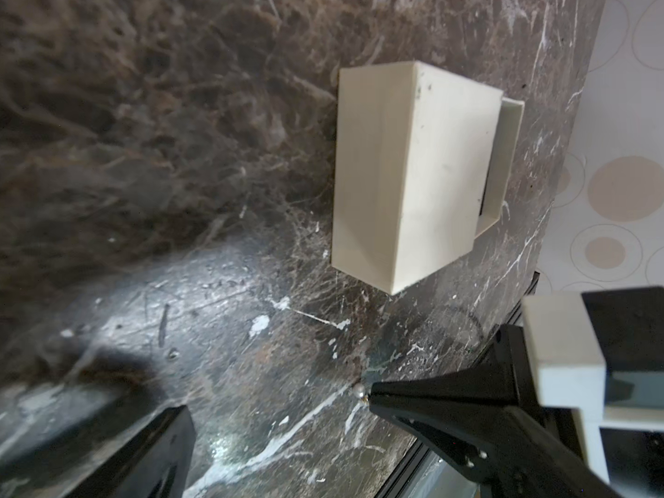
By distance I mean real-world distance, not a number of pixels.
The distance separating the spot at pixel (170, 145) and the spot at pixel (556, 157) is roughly 55 cm.
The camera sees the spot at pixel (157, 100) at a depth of 8 cm.
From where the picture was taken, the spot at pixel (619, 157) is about 52 cm away.
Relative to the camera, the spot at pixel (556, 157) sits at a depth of 46 cm.
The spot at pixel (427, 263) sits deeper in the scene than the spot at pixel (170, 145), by 5 cm.
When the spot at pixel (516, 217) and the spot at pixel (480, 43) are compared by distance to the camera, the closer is the spot at pixel (480, 43).
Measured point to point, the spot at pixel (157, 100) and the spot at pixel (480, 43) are 21 cm apart.
